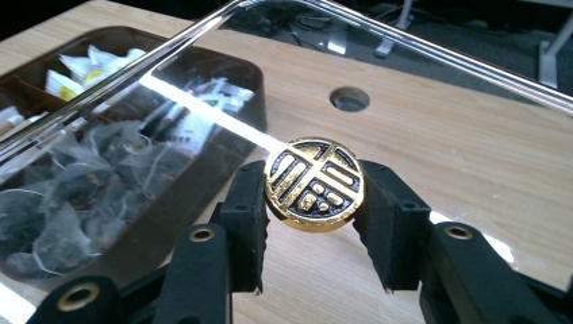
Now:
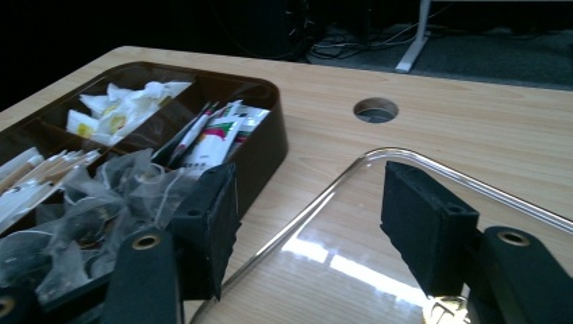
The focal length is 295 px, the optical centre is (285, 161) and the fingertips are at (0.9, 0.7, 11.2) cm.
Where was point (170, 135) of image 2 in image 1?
[155, 106]
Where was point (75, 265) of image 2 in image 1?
[71, 224]
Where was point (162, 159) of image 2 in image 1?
[148, 131]
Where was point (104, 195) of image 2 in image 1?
[94, 161]
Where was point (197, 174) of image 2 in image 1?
[184, 149]
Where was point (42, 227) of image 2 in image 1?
[32, 187]
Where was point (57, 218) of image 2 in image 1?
[46, 179]
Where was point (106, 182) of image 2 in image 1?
[94, 149]
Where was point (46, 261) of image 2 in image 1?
[39, 218]
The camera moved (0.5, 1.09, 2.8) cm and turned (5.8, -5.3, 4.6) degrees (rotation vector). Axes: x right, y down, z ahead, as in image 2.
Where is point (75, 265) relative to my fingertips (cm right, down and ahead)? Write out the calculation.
Match in image 1: (71, 224)
Lens distortion: small
Corrected for the turn = (71, 224) rotated by (-5.8, 5.3, -4.6) degrees = (111, 267)
Shift in x = 111 - 75 = 36 px
Pixels from centre = 111 - 285 = -174 px
Depth = (focal length × move right - pixels from centre × move ahead) / shift = (295 × 0.5 - (-174) × 2.8) / 36 = (147.5 - (-487.2)) / 36 = 634.7 / 36 = 17.6 cm
Right of the camera ≈ -12.7 cm
Down from the camera ≈ 6.3 cm
From the fingertips = (right, down, depth) - fingertips = (-12.7, 6.3, 17.6) - (0.9, 0.7, 11.2) = (-13.6, 5.6, 6.4) cm
Between the fingers? no
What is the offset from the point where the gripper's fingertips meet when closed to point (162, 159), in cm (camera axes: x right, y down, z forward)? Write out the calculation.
Match in image 1: (148, 131)
Lens distortion: small, but the parallax is too slight for a reliable depth
Depth by eye ≈ 25.2 cm
Right of the camera = (x - centre x) × depth / focal length = (162 - 285) × 25.2 / 295 = -10.5 cm
Down from the camera = (y - centre y) × depth / focal length = (159 - 161) × 25.2 / 295 = -0.2 cm
From the fingertips = (right, down, depth) - fingertips = (-10.5, -0.2, 25.2) - (0.9, 0.7, 11.2) = (-11.4, -0.9, 14.0) cm
Between the fingers? no
